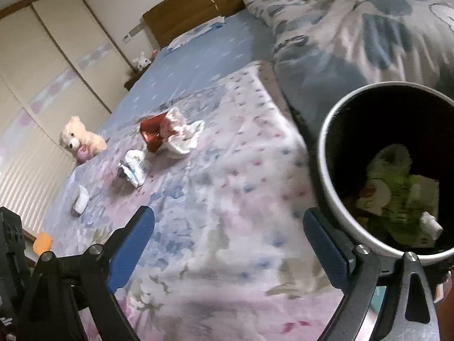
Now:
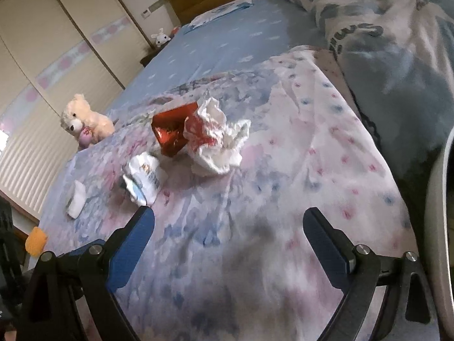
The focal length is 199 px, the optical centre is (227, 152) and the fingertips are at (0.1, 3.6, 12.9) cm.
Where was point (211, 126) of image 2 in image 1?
[175, 124]
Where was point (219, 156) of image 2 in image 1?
[182, 143]
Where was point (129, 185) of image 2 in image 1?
[126, 171]
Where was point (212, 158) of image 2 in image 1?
[177, 144]
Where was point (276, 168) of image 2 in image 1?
[217, 146]
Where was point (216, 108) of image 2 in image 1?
[178, 112]
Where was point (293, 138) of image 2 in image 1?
[230, 127]
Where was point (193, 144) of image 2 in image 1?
[166, 137]
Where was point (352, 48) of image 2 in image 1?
[283, 59]
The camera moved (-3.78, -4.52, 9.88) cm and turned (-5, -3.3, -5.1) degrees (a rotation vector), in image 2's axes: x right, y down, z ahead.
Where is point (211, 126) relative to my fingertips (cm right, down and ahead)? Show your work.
In image 1: (175, 124)
Lens distortion: small
Without the rotation = (175, 124) rotated by (5, 3.3, 5.1) degrees = (190, 102)
Parallax in y = 102 - 126 = -24 px
Pixels from centre = 102 - 152 = -50 px
Depth = (focal length · move down - pixels from centre · move ahead) / parallax = (199 · (-4.52) - (-50) · 9.88) / (-24) = (-899.48 - (-494)) / (-24) = -405.48 / (-24) = 16.9 cm
Right of the camera = (x - centre x) · depth / focal length = (211 - 227) · 16.9 / 199 = -1.4 cm
Down from the camera = (y - centre y) · depth / focal length = (126 - 152) · 16.9 / 199 = -2.2 cm
From the fingertips = (right, down, depth) - fingertips = (-1.4, -2.2, 16.9) - (0.1, 3.6, 12.9) = (-1.5, -5.8, 4.0) cm
Between the fingers? no
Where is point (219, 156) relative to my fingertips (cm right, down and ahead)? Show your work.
In image 1: (182, 143)
Lens distortion: small
Without the rotation = (182, 143) rotated by (5, 3.3, 5.1) degrees = (195, 122)
Parallax in y = 122 - 156 = -34 px
Pixels from centre = 122 - 152 = -30 px
Depth = (focal length · move down - pixels from centre · move ahead) / parallax = (199 · (-4.52) - (-30) · 9.88) / (-34) = (-899.48 - (-296.4)) / (-34) = -603.08 / (-34) = 17.7 cm
Right of the camera = (x - centre x) · depth / focal length = (219 - 227) · 17.7 / 199 = -0.7 cm
Down from the camera = (y - centre y) · depth / focal length = (156 - 152) · 17.7 / 199 = 0.4 cm
From the fingertips = (right, down, depth) - fingertips = (-0.7, 0.4, 17.7) - (0.1, 3.6, 12.9) = (-0.8, -3.2, 4.8) cm
Between the fingers? no
